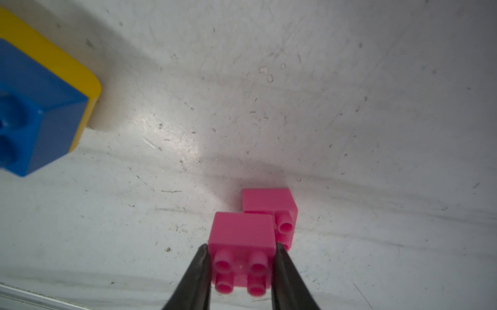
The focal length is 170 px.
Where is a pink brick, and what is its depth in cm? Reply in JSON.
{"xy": [242, 243], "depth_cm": 7.5}
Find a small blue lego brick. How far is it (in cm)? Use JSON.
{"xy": [42, 105], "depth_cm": 5.6}
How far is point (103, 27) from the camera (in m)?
0.08
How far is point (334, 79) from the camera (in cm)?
8.9
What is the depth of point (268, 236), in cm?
7.8
